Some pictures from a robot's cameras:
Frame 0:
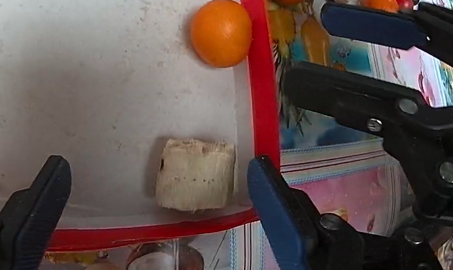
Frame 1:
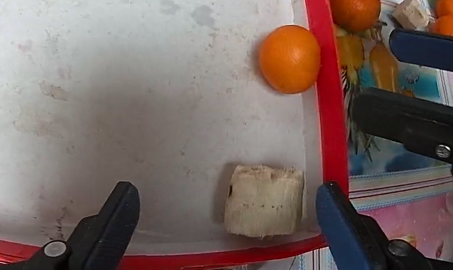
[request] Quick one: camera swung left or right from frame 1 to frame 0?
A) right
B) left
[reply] A
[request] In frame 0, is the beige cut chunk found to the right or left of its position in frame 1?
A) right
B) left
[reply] B
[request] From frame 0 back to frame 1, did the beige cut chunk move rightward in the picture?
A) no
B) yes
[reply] B
